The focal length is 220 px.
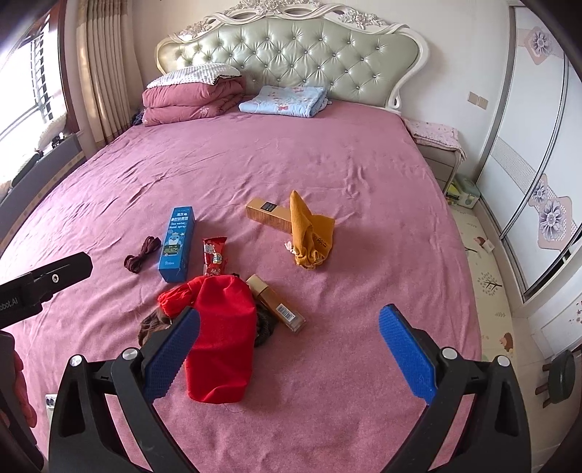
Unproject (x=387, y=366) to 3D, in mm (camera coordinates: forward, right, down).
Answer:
(292, 156, 194)

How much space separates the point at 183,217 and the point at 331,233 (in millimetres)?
321

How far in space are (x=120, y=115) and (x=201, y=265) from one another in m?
2.08

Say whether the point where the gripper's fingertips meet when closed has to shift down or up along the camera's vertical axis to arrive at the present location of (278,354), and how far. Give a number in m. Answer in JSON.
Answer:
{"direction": "down", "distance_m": 0.132}

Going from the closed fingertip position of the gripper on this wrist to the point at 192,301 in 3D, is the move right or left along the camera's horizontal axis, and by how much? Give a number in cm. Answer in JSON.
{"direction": "left", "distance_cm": 15.2}

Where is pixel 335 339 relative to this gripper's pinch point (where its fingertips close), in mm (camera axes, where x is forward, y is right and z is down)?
(200, 71, 115)

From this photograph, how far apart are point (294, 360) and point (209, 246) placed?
0.27m

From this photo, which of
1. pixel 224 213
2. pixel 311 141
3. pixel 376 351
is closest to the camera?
pixel 376 351

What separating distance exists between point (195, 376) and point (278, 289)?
0.21 meters

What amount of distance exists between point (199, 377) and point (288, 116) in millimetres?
1219

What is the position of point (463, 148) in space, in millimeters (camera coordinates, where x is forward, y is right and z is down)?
(1342, 1490, -820)

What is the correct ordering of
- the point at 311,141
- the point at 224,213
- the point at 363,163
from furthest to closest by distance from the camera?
1. the point at 311,141
2. the point at 363,163
3. the point at 224,213

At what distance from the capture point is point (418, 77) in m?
1.08

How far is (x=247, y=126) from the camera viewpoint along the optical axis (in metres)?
0.97

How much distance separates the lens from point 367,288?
0.39 m

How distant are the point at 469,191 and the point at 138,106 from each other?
10.503 ft

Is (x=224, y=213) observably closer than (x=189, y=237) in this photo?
No

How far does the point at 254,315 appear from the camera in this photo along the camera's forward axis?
0.31 meters

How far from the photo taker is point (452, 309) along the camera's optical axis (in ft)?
1.16

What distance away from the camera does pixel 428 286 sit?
0.39 m

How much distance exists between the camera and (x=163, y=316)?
1.034ft

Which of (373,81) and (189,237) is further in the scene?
(373,81)

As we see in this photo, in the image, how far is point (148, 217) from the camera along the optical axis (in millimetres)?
524

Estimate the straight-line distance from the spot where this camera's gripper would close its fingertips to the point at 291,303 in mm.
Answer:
252

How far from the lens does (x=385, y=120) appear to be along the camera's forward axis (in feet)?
3.59

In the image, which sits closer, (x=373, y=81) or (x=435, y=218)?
(x=435, y=218)

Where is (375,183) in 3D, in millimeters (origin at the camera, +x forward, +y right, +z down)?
(627, 260, -185)
